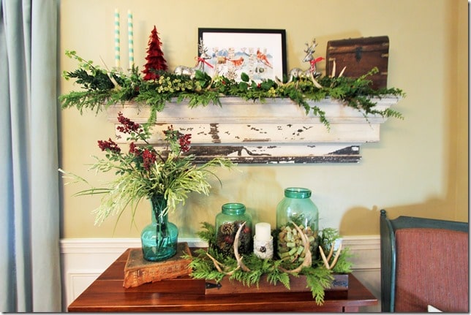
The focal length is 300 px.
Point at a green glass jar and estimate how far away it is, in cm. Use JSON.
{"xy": [302, 218], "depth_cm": 124.1}
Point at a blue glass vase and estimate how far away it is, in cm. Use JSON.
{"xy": [159, 233], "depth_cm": 120.8}
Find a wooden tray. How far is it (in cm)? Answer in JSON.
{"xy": [269, 286], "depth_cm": 109.6}
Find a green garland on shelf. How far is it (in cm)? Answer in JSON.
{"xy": [214, 91], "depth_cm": 123.0}
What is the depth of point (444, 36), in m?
1.435
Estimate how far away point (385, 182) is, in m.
1.463
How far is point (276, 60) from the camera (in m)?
1.391
